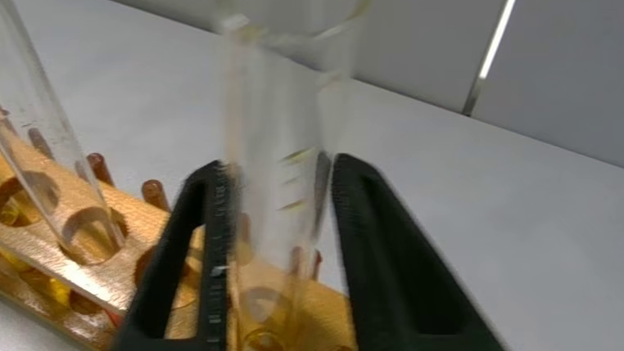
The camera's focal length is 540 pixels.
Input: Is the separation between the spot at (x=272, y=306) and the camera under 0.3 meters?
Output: yes
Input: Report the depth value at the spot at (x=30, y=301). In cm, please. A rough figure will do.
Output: about 22 centimeters
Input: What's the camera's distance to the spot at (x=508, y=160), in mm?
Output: about 306 millimeters
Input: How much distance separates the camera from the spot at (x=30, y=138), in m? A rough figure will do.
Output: about 0.12 meters
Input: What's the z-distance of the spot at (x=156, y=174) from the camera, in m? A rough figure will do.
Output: about 0.28 meters
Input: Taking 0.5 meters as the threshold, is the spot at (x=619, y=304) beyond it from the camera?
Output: no
